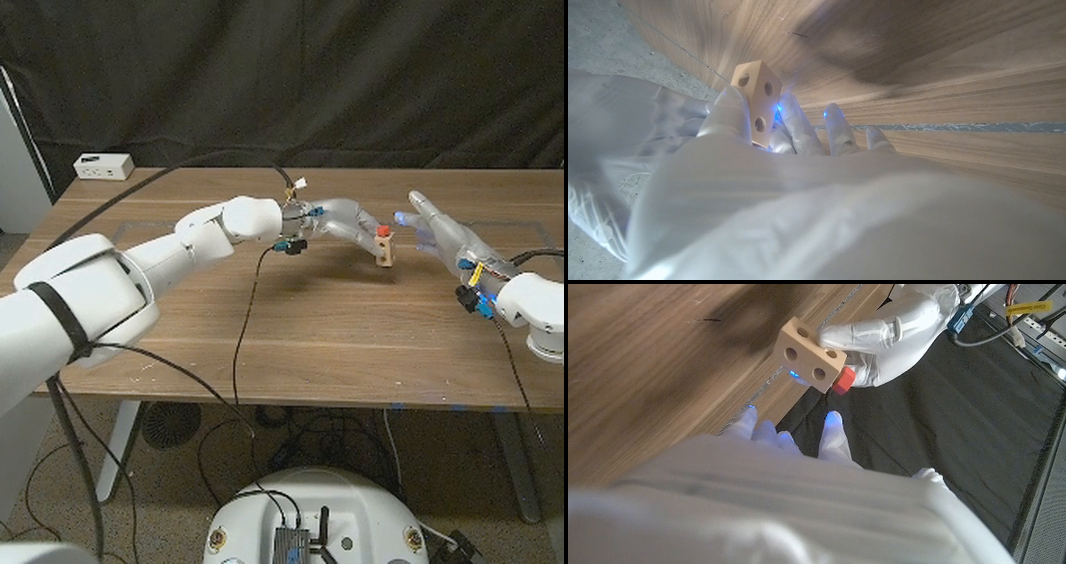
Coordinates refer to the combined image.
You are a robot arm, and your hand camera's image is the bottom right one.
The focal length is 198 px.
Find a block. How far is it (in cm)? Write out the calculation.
Pixel: (812, 356)
Edge pixels: (778, 334), (835, 378)
Apparent size = √((835 − 778)² + (378 − 334)²) = 72 px
Real size ≈ 6.6 cm
Depth = focal length × real size / apparent size = 198 × 6.6 / 72 = 18.1 cm
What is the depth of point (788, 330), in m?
0.18
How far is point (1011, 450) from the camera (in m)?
0.74
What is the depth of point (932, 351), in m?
0.82
